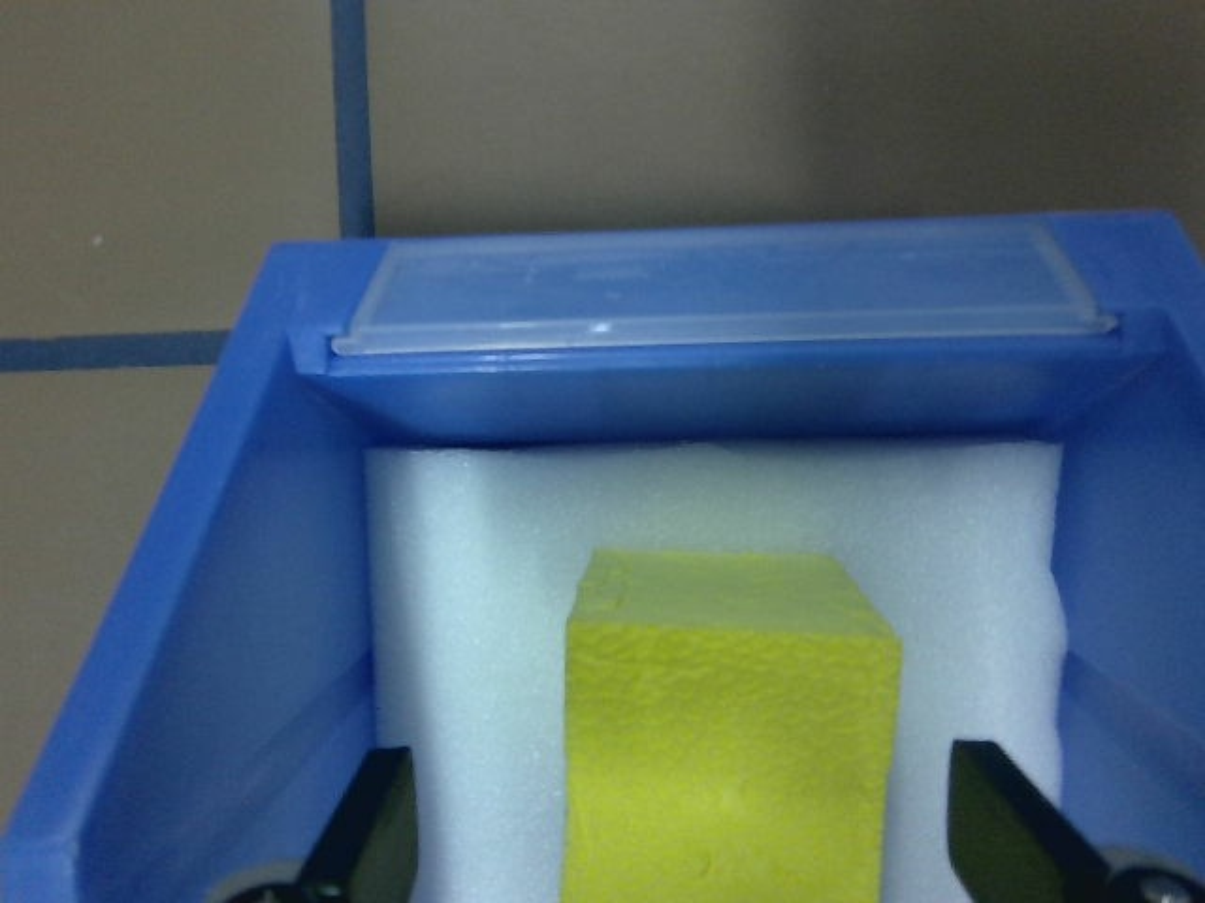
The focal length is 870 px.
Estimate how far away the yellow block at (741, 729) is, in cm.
15.5
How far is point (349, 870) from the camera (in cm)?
10.9
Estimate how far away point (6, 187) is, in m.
0.26
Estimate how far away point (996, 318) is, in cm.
17.5
